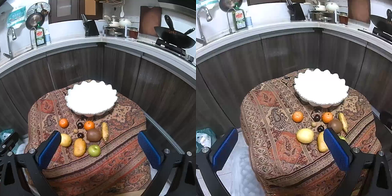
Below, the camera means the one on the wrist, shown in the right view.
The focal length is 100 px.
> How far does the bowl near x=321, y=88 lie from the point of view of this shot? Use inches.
Measured from the camera, the bowl near x=321, y=88 is 22.2 in away.
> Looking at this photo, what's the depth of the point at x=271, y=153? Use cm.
The z-distance from the camera to the point at x=271, y=153 is 32.1 cm.
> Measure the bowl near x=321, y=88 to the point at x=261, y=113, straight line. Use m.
The segment joining the bowl near x=321, y=88 and the point at x=261, y=113 has a length of 0.341 m.
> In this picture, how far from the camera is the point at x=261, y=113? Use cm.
The distance between the lens and the point at x=261, y=113 is 45.0 cm.
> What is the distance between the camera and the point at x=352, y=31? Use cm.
The point at x=352, y=31 sits 42.0 cm from the camera.
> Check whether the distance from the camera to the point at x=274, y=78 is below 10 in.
no
